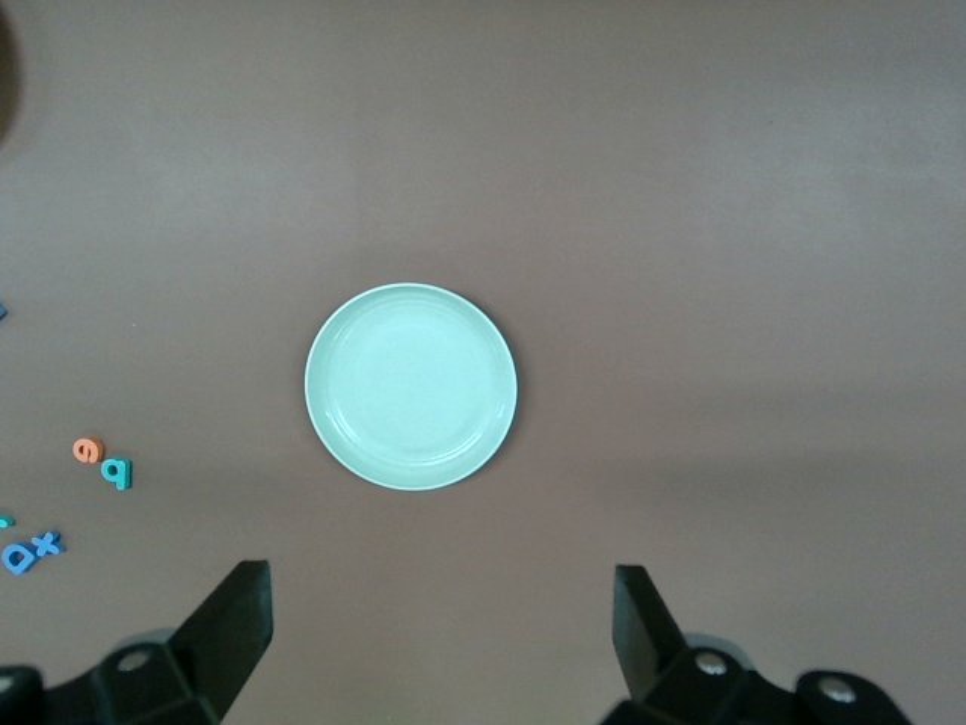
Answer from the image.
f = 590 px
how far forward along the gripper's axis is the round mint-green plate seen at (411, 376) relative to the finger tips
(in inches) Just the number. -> 15.8
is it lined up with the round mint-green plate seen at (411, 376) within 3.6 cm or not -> nope
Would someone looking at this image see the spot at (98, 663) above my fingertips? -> nope
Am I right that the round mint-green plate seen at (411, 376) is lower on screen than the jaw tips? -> nope
